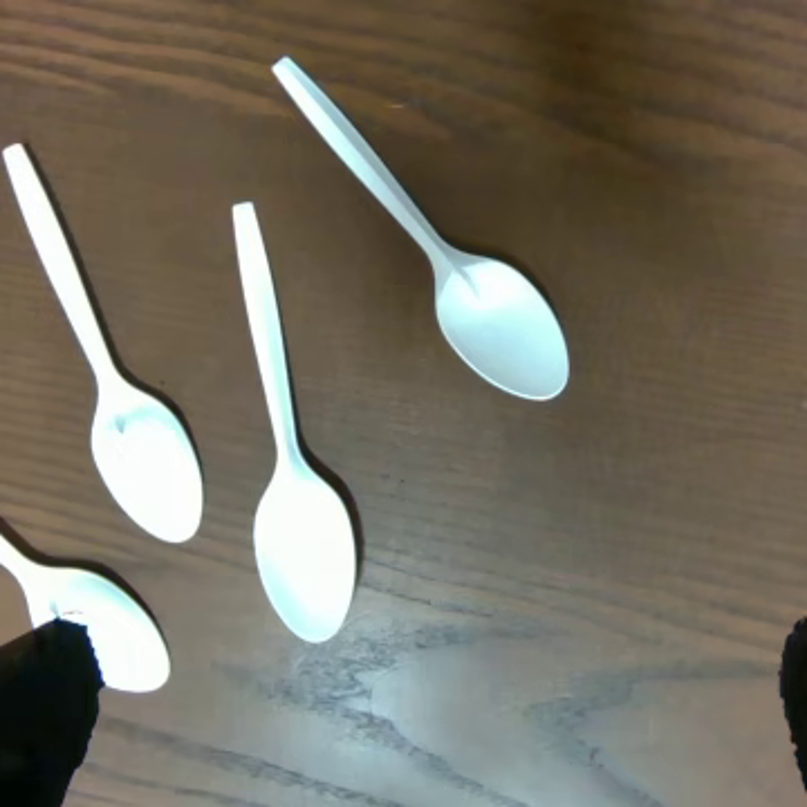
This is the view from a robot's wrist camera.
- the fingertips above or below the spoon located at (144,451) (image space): below
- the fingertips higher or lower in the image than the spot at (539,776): higher
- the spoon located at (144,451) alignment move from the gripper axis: left: 11.1 centimeters, down: 6.8 centimeters
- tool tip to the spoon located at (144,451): 21.7 centimeters
